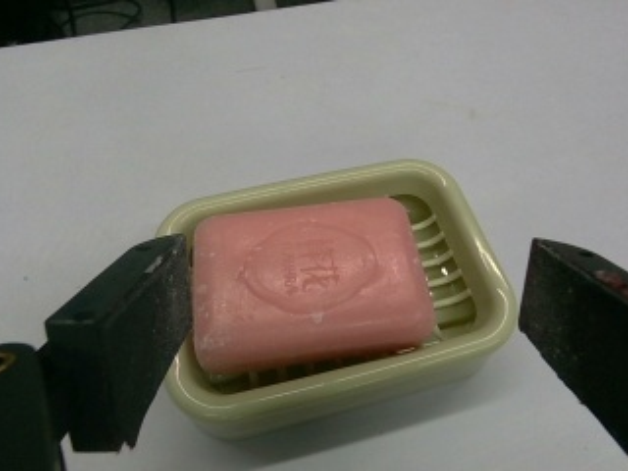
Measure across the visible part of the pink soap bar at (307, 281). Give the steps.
Physical span ≈ 5.2 cm
Edge pixels: (297, 207), (318, 359)
Span in pixels = √((318 - 297)² + (359 - 207)²) = 153 px
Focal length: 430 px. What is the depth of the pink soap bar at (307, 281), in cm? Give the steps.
Depth = focal length × physical span / span in pixels = 430 × 5.2 / 153 = 14.6 cm
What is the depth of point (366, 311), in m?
0.13
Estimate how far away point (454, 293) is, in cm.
16.4
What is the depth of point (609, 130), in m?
0.23
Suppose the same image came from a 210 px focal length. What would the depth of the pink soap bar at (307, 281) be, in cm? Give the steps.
Depth = focal length × physical span / span in pixels = 210 × 5.2 / 153 = 7.1 cm
